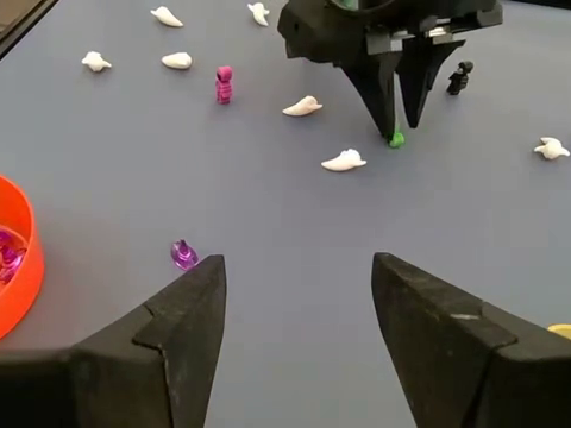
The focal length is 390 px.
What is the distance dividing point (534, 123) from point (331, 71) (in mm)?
209

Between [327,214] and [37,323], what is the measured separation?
0.20m

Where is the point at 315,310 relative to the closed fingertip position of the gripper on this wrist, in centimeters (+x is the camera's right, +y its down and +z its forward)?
(1.5, 4.3, 13.8)

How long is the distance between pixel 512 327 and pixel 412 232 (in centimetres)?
23.4

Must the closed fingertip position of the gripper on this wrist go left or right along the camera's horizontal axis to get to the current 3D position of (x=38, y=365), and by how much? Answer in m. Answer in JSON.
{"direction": "left", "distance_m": 0.026}

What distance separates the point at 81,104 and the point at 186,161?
0.12 meters

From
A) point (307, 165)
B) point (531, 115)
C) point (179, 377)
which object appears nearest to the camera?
point (179, 377)

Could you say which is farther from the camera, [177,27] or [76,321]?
[177,27]

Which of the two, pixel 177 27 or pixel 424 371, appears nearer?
pixel 424 371

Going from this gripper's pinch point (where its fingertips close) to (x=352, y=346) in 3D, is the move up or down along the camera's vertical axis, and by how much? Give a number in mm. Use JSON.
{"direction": "down", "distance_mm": 62}

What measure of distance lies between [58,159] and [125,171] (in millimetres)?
54

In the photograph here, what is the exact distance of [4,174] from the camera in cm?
27.7

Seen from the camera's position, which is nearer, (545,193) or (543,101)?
(545,193)

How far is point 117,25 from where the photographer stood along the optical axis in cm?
41.1

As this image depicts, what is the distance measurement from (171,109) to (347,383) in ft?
0.86

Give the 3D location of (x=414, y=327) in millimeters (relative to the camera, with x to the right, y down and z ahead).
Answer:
(28, 24, 85)

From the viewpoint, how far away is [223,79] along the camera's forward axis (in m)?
0.34

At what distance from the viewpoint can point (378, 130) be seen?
0.34 metres

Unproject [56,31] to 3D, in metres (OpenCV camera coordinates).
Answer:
(-0.242, -0.193, 0.392)

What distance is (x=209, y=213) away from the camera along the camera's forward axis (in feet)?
0.92

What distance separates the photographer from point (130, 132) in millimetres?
319

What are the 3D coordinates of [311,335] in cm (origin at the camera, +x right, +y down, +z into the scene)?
(1.5, 7.4, 23.8)

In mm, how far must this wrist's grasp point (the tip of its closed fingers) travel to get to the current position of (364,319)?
155

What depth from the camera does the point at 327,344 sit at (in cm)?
23.7

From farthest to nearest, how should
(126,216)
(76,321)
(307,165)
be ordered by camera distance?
(307,165), (126,216), (76,321)

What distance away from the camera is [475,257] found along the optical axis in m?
0.29

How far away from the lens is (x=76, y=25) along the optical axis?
402mm
